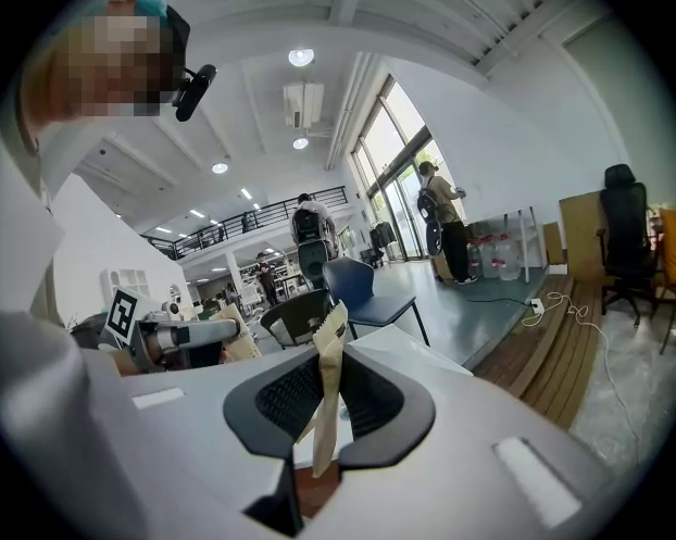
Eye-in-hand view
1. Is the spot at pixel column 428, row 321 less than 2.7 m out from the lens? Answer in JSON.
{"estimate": true}
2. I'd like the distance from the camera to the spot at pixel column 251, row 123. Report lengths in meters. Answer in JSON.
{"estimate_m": 3.654}
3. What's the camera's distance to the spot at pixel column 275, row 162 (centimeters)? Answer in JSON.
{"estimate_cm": 520.5}
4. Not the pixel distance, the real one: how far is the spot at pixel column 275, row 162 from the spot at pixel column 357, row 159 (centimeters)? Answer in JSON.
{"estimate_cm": 297.0}
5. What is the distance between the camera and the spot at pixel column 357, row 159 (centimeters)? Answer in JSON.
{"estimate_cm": 491.7}
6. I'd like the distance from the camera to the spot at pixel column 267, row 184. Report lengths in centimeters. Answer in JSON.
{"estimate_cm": 532.5}
